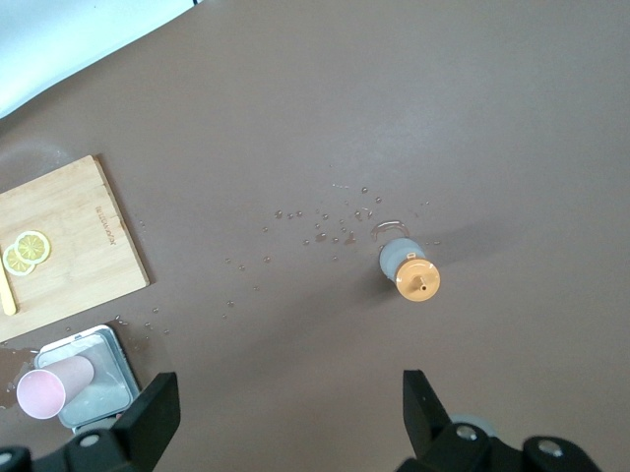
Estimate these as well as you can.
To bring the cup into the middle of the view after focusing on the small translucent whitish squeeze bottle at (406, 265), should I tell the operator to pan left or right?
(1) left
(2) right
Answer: (1)
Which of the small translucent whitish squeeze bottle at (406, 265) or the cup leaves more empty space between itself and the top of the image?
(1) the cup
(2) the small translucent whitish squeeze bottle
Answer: (1)
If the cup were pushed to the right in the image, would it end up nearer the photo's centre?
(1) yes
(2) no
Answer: (1)
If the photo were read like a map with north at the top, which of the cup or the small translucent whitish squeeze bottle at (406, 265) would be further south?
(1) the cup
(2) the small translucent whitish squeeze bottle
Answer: (1)
